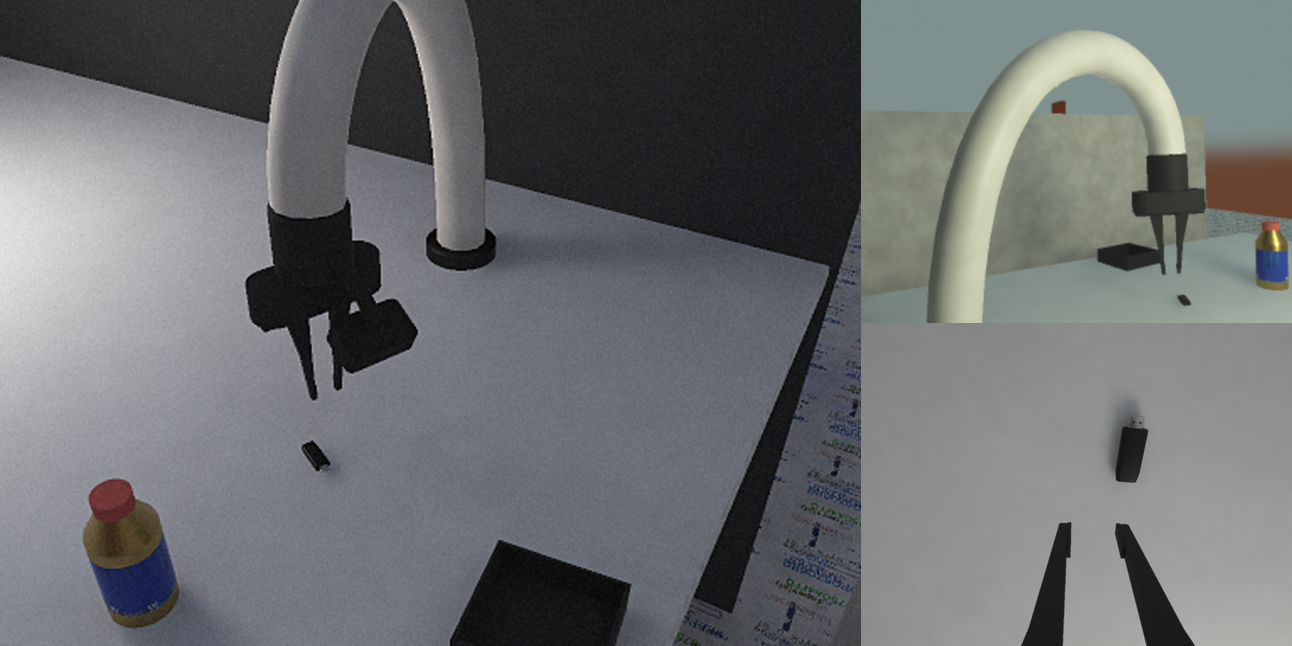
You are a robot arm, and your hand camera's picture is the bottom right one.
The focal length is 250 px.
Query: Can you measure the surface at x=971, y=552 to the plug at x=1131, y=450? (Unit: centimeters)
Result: 13.8
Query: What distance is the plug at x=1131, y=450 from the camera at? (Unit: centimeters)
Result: 14.8
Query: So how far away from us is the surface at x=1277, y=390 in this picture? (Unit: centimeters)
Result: 14.1
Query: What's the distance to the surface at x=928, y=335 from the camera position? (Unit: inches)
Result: 5.0
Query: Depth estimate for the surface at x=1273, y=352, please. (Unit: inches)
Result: 5.2
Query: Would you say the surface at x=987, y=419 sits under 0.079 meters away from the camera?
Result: no
